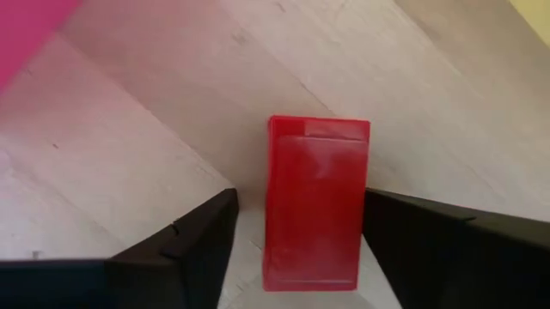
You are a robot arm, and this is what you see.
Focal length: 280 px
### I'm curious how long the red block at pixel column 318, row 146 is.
roughly 5.9 cm

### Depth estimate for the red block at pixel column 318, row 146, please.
roughly 9.1 cm

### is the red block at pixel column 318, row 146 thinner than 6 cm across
yes

